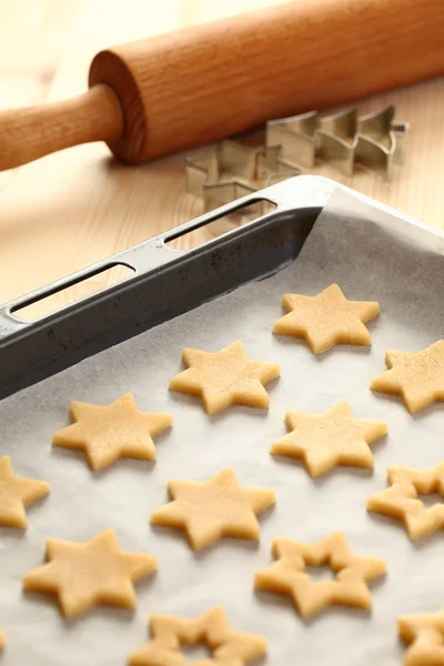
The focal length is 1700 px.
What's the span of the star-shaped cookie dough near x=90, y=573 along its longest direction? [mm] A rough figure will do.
57 mm
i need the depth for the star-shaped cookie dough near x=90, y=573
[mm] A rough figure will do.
721 mm
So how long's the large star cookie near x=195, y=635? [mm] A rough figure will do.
55 mm
